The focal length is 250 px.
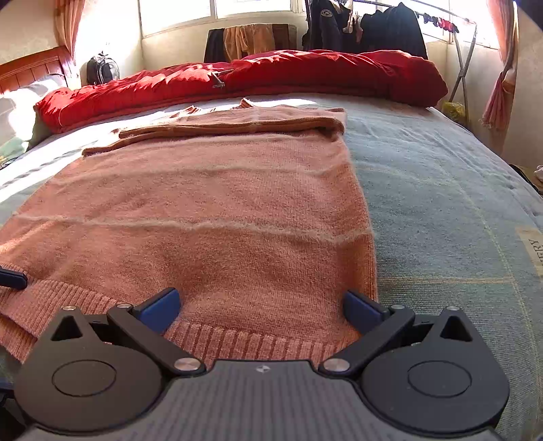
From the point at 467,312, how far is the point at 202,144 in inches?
13.64

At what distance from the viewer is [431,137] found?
38.6cm

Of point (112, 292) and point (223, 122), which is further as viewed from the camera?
point (223, 122)

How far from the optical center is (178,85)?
0.71m

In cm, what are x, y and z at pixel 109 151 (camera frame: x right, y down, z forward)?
(-27.8, -15.0, 38.3)

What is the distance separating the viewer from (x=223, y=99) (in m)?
0.68

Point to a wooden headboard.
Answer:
[30, 68]

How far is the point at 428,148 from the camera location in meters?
0.34

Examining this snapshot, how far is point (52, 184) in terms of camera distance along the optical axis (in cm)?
30.3

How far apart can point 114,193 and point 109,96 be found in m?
0.83

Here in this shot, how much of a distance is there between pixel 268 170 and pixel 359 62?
65.0cm

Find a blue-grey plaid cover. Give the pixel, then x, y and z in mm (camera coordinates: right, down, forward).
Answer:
[441, 210], at (177, -23, 205)

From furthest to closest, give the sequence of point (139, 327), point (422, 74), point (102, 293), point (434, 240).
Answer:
point (422, 74), point (434, 240), point (102, 293), point (139, 327)

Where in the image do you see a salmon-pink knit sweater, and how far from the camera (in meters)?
(210, 217), 0.196 meters

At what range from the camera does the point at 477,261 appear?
153 millimetres

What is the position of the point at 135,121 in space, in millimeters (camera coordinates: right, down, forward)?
(-365, -323, 614)

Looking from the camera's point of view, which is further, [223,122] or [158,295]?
[223,122]

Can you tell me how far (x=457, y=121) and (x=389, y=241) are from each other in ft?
7.31

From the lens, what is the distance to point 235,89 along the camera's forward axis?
2.280 ft

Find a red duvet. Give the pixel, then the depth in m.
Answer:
(271, 74), 0.662 m

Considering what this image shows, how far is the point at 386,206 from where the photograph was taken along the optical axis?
0.21 meters

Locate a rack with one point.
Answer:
(465,66)
